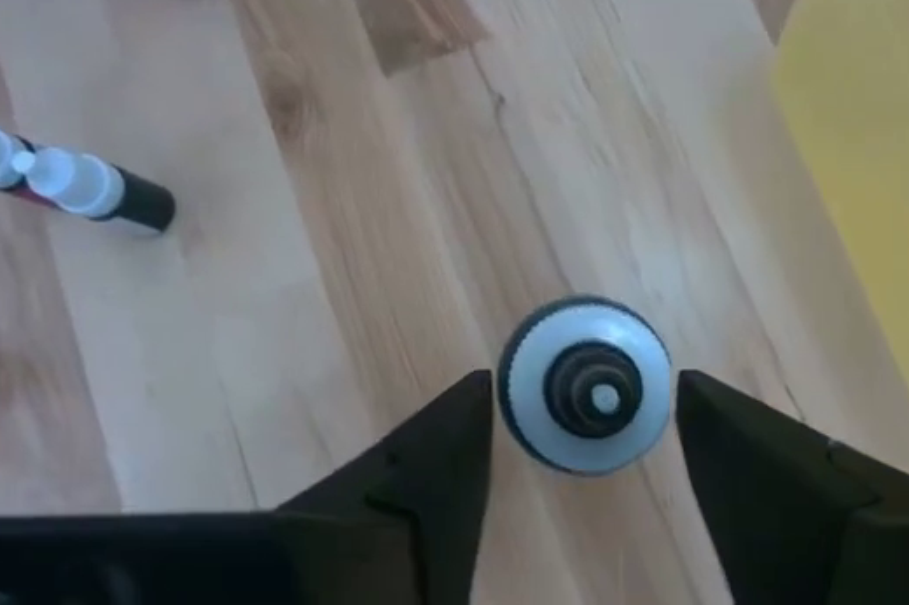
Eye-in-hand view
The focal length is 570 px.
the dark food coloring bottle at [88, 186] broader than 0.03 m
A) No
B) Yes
A) No
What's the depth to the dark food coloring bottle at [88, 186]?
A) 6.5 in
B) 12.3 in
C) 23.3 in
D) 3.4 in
A) 6.5 in
